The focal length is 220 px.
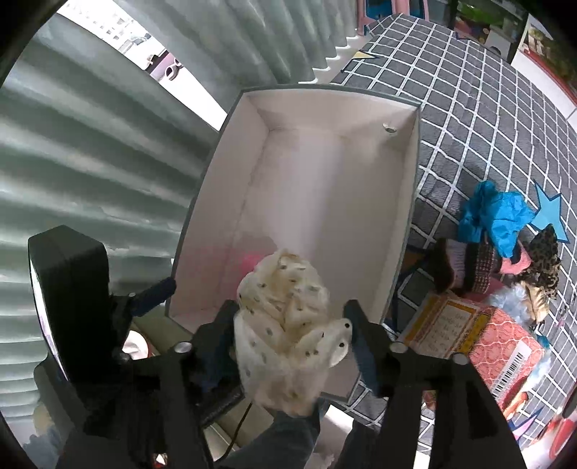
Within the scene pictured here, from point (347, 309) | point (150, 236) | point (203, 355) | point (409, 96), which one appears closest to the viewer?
point (203, 355)

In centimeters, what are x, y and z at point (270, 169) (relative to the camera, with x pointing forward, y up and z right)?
(28.7, 10.4, -2.8)

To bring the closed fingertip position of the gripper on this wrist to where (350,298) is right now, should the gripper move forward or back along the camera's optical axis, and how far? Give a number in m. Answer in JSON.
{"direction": "forward", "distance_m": 0.111}

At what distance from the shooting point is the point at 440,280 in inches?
7.10

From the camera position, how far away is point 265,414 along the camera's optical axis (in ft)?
2.214

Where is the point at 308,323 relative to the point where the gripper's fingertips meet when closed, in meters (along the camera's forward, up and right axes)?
(-0.025, -0.001, 0.007)

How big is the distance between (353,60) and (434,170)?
241 mm

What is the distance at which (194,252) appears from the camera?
8.76 inches

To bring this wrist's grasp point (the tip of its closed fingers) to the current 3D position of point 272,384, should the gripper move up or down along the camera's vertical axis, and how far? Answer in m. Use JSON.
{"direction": "down", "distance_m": 0.024}

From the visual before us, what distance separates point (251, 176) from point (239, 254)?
107 mm

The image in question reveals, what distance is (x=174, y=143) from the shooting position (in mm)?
595

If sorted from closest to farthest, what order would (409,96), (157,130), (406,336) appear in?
(406,336) < (409,96) < (157,130)

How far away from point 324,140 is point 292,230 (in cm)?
12.8

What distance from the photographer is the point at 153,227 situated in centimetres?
72.6

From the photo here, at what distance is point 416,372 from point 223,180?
24.5 cm

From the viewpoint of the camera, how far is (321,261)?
0.838 ft

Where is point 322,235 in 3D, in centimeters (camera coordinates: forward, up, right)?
(25.9, 1.3, 3.7)

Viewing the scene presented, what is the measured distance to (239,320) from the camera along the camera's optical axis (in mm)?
99

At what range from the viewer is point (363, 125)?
224 millimetres

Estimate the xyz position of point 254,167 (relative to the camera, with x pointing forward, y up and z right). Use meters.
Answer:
(0.289, 0.108, -0.051)

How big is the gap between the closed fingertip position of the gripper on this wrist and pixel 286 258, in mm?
30

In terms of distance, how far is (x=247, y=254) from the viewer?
0.283 metres

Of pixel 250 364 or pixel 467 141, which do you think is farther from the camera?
pixel 467 141

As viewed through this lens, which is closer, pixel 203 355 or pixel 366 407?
pixel 203 355

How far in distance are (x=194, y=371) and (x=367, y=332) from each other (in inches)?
2.91

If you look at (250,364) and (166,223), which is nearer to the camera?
(250,364)

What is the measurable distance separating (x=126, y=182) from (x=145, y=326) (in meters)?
0.481
